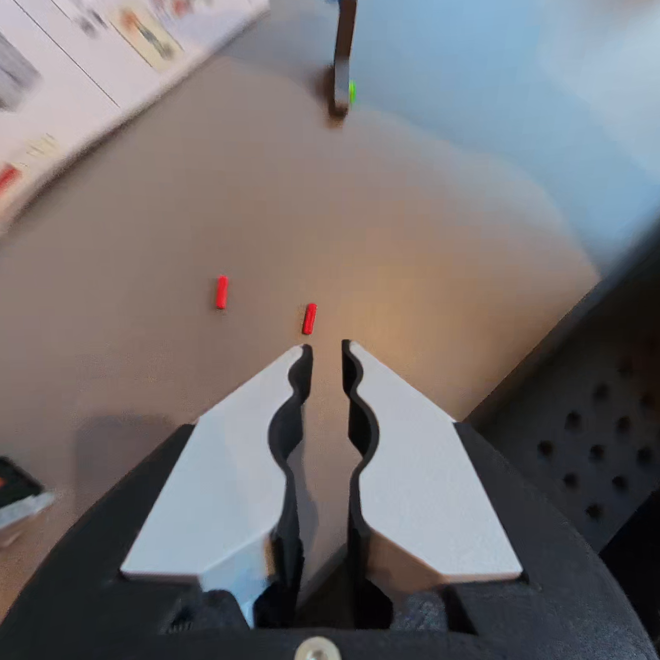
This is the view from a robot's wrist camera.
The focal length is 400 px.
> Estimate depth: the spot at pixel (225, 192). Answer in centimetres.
21.8
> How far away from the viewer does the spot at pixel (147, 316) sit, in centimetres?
20.3
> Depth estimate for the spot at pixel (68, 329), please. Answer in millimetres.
196
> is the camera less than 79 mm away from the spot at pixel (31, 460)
no
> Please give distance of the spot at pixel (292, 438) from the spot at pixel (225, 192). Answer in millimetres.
154
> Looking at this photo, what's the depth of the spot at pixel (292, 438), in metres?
0.107
